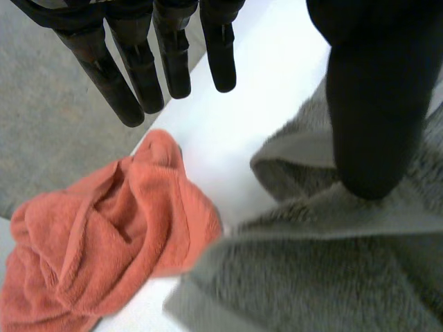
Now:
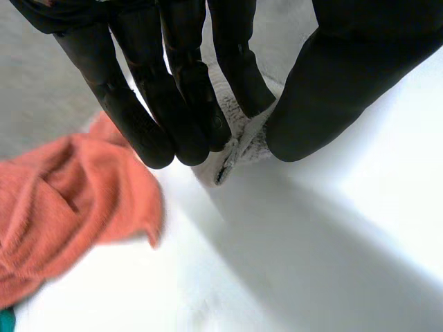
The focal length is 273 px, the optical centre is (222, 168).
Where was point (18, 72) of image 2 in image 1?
[69, 103]
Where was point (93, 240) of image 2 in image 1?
[148, 273]
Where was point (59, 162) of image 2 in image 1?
[109, 188]
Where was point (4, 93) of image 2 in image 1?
[58, 124]
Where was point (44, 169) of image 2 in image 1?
[95, 197]
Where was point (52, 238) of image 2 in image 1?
[106, 271]
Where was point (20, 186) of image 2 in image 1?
[72, 217]
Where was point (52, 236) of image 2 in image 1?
[106, 269]
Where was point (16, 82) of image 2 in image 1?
[68, 113]
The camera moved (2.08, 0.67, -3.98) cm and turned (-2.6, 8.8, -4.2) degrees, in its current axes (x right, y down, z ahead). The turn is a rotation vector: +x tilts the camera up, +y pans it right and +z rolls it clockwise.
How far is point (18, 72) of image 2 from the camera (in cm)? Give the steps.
Match in image 1: (69, 103)
Lens distortion: small
Without the rotation = (69, 103) rotated by (2.6, -8.8, 4.2) degrees = (12, 68)
Shift in x = 12 - 18 = -6 px, too small to triangulate
Depth: about 53.3 cm
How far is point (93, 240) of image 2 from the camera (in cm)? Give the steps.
Match in image 1: (148, 273)
Lens distortion: small
Without the rotation = (148, 273) rotated by (2.6, -8.8, 4.2) degrees = (95, 257)
Shift in y = 257 - 240 = 17 px
Pixels from centre = 257 - 168 = 89 px
Depth = (focal length * move down - pixels from centre * move ahead) / shift = (273 * 0.67 - 89 * (-3.98)) / 17 = (182.91 - (-354.22)) / 17 = 537.13 / 17 = 31.6 cm
